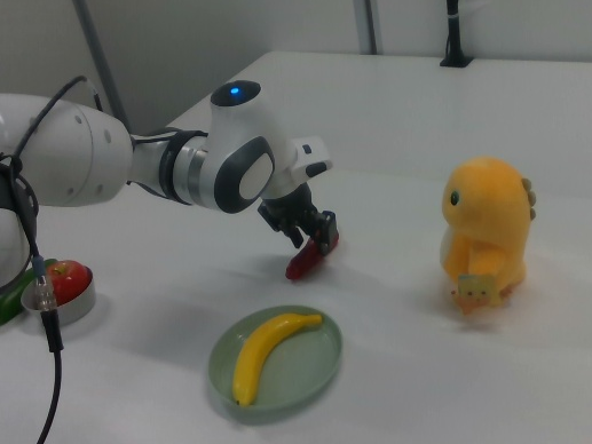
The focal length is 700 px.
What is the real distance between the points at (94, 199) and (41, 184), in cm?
7.1
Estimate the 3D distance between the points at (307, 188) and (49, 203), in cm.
44.9
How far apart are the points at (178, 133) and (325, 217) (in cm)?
26.5
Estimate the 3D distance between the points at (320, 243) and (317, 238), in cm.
1.2
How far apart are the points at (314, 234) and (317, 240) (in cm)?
1.8
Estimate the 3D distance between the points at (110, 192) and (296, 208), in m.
0.374
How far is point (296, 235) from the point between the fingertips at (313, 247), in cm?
3.7
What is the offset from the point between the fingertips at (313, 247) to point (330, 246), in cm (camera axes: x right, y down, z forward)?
3.1, -0.3, -2.6
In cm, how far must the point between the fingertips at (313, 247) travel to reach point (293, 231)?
4.5
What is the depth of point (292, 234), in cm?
118.2
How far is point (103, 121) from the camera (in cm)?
71.9
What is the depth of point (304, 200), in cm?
107.5
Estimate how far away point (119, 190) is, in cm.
75.0
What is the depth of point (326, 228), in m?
1.095
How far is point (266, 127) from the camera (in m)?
0.948
